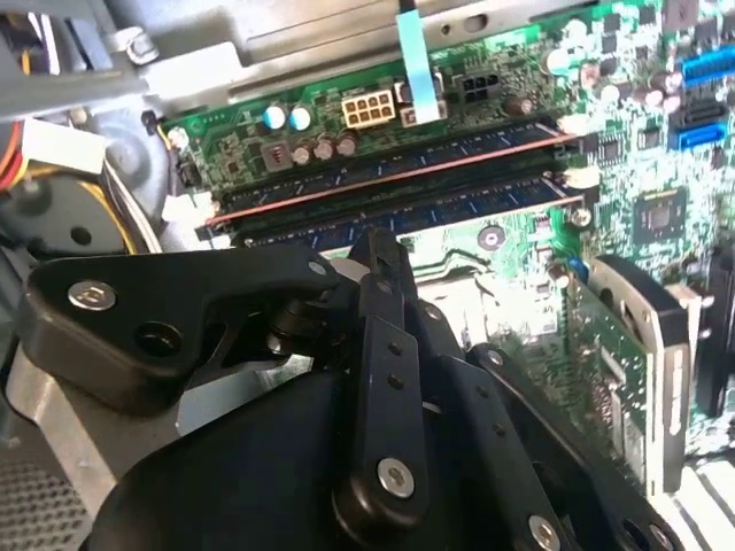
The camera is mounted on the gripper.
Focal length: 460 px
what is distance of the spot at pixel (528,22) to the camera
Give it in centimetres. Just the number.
17.0
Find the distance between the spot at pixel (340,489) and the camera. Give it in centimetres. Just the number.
6.2
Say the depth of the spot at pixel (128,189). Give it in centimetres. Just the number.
20.8
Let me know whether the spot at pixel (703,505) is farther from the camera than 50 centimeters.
no
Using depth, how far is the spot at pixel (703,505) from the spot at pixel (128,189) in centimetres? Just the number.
33.5
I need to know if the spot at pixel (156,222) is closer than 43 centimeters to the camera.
yes
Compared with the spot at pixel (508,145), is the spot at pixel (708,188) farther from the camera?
yes
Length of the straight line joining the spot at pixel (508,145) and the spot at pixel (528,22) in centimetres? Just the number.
5.4
